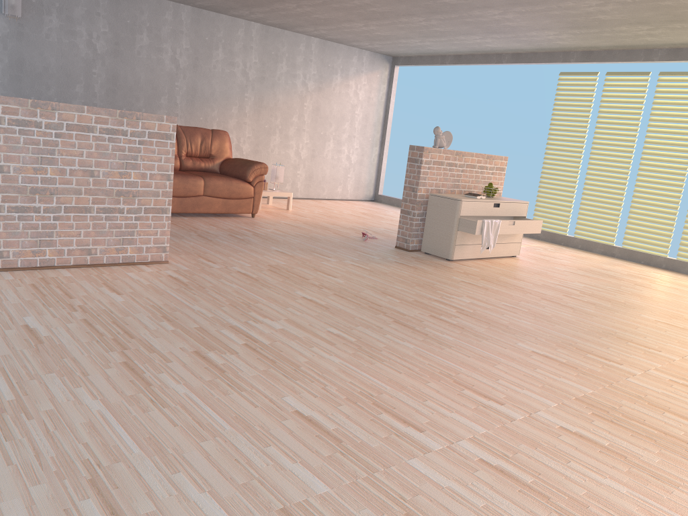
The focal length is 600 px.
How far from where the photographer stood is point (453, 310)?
13.3 ft

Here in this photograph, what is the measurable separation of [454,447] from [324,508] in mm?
647

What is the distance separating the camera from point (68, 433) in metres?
1.97

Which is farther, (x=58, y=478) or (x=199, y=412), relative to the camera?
(x=199, y=412)

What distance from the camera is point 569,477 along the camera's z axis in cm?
207

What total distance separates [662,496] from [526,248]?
5362 millimetres

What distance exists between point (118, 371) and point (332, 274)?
237cm

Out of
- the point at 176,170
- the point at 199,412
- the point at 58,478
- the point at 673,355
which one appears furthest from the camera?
the point at 176,170

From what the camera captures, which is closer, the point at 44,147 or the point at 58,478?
the point at 58,478

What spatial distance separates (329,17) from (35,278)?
16.8ft

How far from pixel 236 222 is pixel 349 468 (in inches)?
191

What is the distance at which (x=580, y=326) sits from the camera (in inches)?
158

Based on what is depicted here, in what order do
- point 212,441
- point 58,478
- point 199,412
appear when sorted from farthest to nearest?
point 199,412 > point 212,441 > point 58,478

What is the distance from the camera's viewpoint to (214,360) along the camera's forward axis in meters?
2.71

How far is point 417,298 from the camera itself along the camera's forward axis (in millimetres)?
4239

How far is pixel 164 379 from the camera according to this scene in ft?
8.06

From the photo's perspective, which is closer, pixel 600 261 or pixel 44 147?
pixel 44 147

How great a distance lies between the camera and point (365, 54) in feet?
31.9

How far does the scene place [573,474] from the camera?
209 centimetres

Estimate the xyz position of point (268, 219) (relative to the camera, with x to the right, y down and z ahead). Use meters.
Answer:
(-0.90, -0.46, 7.06)

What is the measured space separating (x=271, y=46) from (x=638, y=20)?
16.1 ft

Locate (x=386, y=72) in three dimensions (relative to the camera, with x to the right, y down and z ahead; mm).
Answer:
(723, -3138, 10101)

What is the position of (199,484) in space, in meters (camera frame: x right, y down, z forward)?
(-0.43, 0.68, 1.78)
